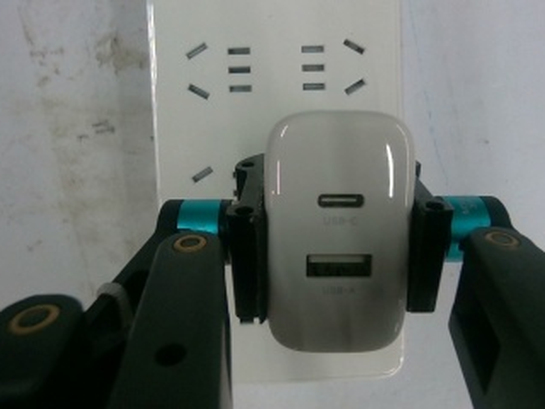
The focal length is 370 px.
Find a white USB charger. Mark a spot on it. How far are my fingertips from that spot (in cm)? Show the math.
Where the fingertips would meet: at (323, 225), depth ≈ 11.2 cm
White USB charger: at (338, 247), depth ≈ 9.0 cm
Ahead = object depth - fingertip depth = 9.0 - 11.2 = -2.2 cm
Right of the fingertips ≈ 0.2 cm
Down from the fingertips ≈ 0.4 cm
Total distance = √(ahead² + right² + down²) = √((-2.2)² + 0.2² + 0.4²) = 2.2 cm
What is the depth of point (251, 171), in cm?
10.7
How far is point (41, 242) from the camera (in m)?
0.156
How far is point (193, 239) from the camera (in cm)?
7.9
